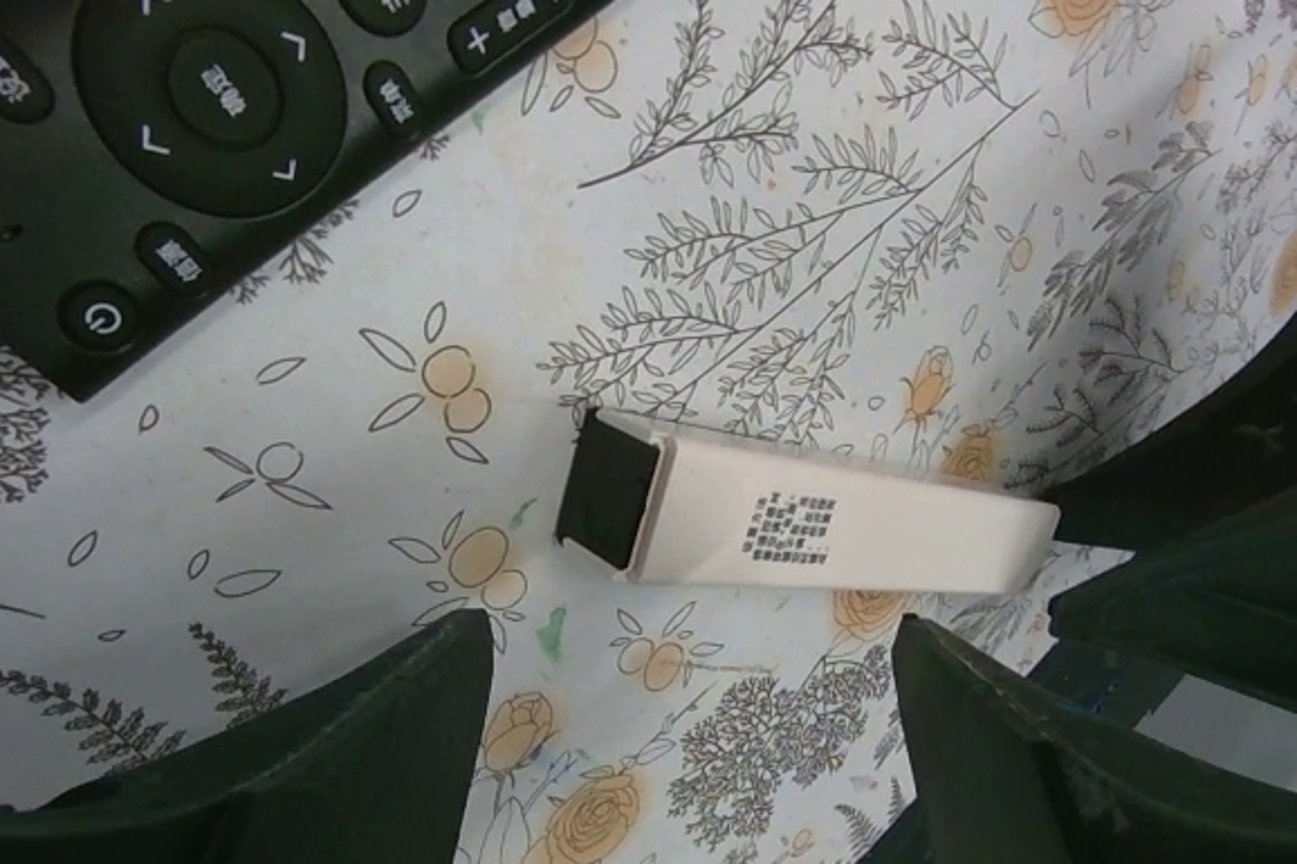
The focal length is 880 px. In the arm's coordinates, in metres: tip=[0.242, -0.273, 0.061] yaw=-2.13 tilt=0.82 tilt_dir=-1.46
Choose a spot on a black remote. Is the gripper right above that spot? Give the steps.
Black remote: at (191, 120)
Spot straight below the gripper: (607, 580)
Error right in the image ≈ -0.055 m
Error up in the image ≈ 0.080 m
Image right, in the arm's axes = (cos(yaw), sin(yaw)) = (cos(-2.13), sin(-2.13)) = (-0.531, -0.848)
Image up, in the arm's axes = (-sin(yaw), cos(yaw)) = (0.848, -0.531)
Move = error right * image right + error up * image up = -0.055 * (-0.531, -0.848) + 0.080 * (0.848, -0.531) = (0.097, 0.004) m
New position = tip + move = (0.242, -0.273) + (0.097, 0.004) = (0.339, -0.269) m
Length of the move = sqrt(0.097^2 + 0.004^2) = 0.097 m
Lined up (within 0.02 m)? 0.097 >= 0.02, so no
